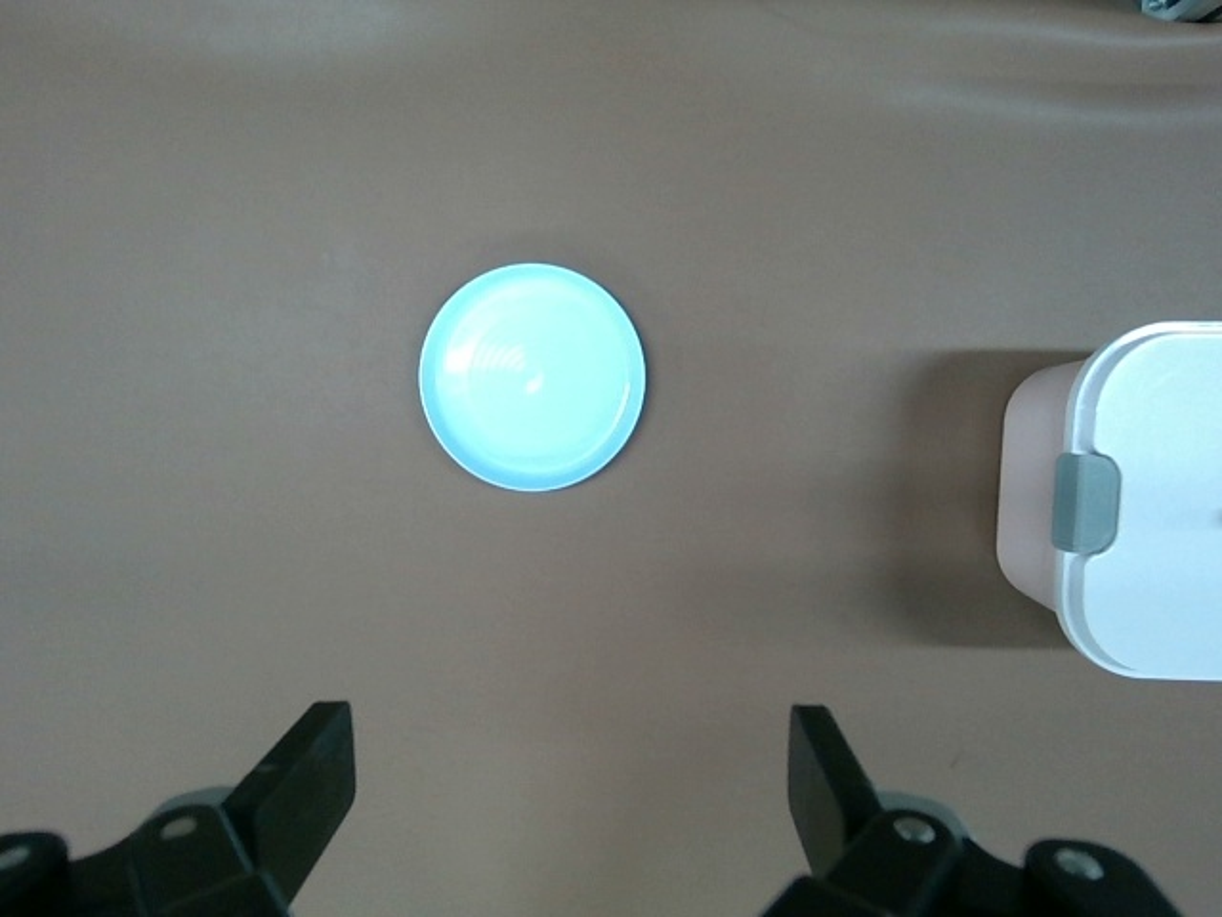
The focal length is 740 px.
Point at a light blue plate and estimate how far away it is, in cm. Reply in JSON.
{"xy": [533, 377], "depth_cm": 61.6}
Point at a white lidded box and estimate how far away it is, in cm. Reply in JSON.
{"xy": [1146, 507], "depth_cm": 48.3}
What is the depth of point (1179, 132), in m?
0.612
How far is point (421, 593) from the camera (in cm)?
63.8
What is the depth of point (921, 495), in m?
0.635
